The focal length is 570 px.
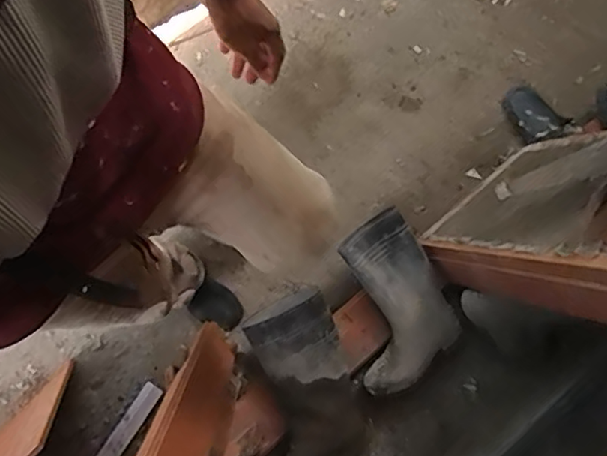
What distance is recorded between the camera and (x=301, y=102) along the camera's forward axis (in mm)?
1584

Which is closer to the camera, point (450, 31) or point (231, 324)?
point (231, 324)

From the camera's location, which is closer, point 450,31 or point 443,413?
point 443,413

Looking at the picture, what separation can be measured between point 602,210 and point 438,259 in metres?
0.36

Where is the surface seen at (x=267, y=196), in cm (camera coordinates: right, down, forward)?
(-4.4, -3.8, 69.6)

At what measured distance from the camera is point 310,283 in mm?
1436

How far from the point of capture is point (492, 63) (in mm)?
1648

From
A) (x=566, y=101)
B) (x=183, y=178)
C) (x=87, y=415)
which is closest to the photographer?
(x=183, y=178)

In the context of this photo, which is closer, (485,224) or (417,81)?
(485,224)

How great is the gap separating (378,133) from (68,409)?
1.07 m

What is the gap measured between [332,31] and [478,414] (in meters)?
1.08

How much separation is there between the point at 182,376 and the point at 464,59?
1.17m

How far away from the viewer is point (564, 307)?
1.01 meters

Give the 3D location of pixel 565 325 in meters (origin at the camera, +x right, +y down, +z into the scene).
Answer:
(0.615, 0.230, 1.350)

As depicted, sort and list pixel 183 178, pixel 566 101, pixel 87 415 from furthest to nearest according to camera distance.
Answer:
pixel 566 101
pixel 87 415
pixel 183 178

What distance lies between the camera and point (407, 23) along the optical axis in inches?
64.94

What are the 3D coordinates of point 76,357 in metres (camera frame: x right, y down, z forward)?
(-0.558, 0.318, 1.416)

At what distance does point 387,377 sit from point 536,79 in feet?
3.06

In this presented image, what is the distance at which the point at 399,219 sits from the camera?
1.38 meters

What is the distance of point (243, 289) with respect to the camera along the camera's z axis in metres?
1.44

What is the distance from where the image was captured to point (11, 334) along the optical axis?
0.56 m

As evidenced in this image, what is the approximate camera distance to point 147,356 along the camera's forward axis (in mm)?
1421

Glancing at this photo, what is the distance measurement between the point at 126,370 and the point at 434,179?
36.49 inches
